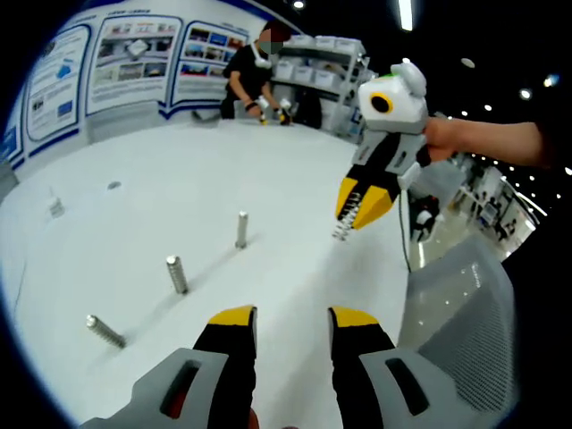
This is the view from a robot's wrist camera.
Say the depth of point x=293, y=242. Tell me briefly.
From the lens, point x=293, y=242 is about 30.5 cm away.
Say the depth of the bare pin located at x=241, y=230. Tell me briefly.
From the lens, the bare pin located at x=241, y=230 is about 24.8 cm away.
Say the depth of point x=320, y=199. Tell me briefly.
From the lens, point x=320, y=199 is about 45.0 cm away.
Say the depth of point x=220, y=99. Tell me briefly.
From the lens, point x=220, y=99 is about 208.5 cm away.
Say the depth of point x=241, y=311. Tell me briefly.
From the lens, point x=241, y=311 is about 9.4 cm away.
Say the depth of point x=340, y=76. Tell me briefly.
From the lens, point x=340, y=76 is about 197.2 cm away.
Taking 15 cm as the threshold, is point x=357, y=304 beyond it from the camera? (Y/N)
Y
